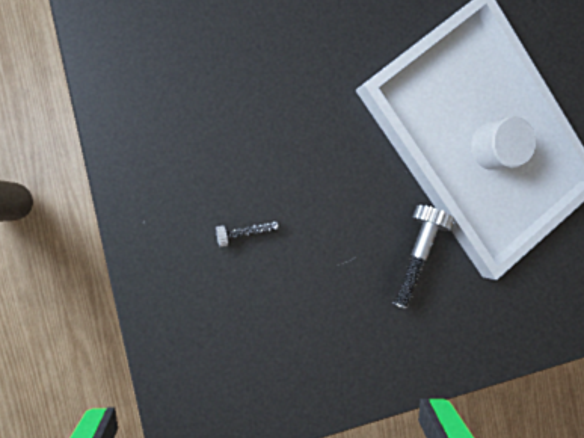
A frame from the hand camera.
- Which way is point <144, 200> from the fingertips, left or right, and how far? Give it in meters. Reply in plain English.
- Around 0.083 m left.
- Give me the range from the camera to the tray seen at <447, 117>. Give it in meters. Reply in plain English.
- I'd estimate 0.361 m.
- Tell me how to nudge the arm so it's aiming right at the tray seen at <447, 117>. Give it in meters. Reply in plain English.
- 0.146 m right and 0.053 m up.
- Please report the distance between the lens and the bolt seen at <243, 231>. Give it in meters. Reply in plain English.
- It's 0.324 m away.
